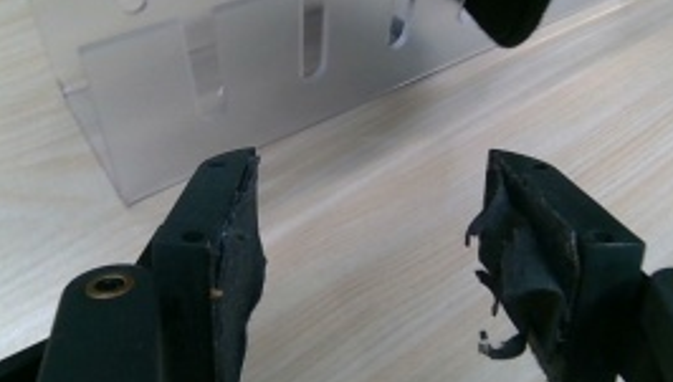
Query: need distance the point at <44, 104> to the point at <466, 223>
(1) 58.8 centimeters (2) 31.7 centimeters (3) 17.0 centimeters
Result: (3)
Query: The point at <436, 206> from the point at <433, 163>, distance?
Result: 2.1 centimeters.
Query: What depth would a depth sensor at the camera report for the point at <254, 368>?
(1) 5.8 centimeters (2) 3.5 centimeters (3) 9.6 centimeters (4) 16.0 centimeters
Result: (4)
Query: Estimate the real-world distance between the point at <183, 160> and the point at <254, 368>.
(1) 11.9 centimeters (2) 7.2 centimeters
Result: (2)
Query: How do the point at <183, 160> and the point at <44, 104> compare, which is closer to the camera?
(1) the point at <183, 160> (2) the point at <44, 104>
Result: (1)
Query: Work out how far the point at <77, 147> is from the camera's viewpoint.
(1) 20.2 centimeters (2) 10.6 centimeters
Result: (1)
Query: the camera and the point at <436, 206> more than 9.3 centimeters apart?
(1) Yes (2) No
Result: (1)
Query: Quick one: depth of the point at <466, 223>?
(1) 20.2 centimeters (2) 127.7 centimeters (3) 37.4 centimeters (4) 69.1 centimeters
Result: (1)
